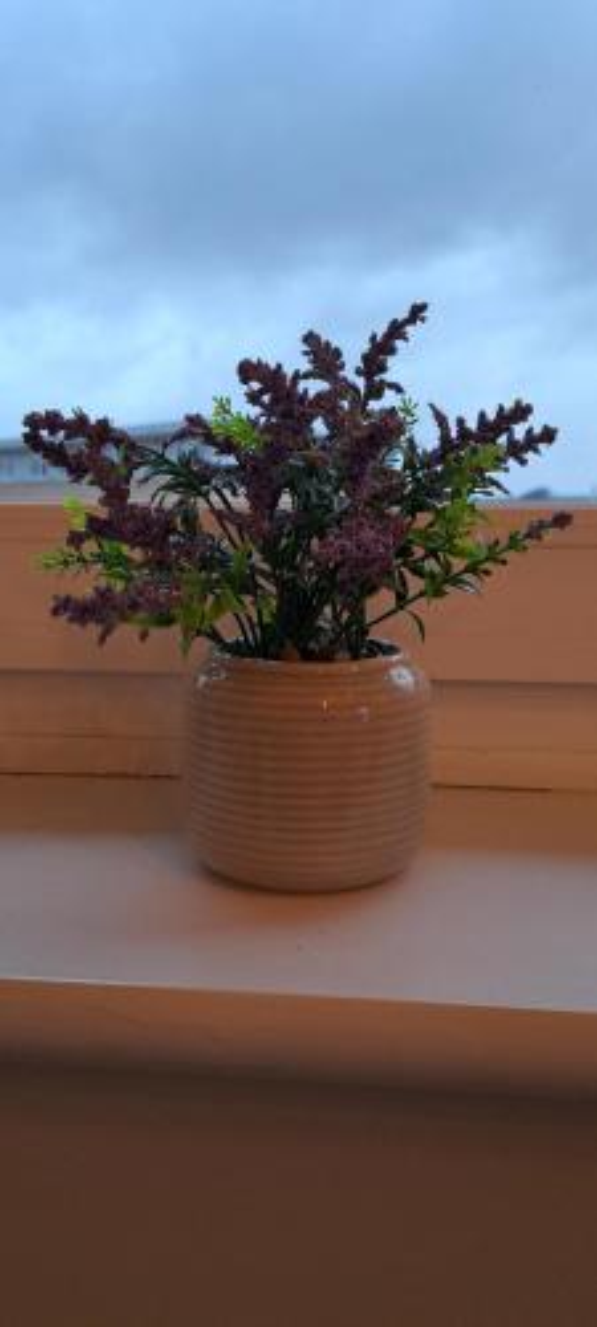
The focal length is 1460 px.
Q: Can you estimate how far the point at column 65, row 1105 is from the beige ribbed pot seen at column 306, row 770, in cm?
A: 20.3 cm
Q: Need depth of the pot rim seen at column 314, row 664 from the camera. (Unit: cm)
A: 69.2 cm
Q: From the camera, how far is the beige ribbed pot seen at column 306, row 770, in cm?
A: 68.1 cm
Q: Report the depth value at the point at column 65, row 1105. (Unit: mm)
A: 707 mm
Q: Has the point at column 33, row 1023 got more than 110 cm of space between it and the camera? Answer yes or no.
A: No
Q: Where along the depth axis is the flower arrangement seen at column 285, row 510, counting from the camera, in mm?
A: 701 mm
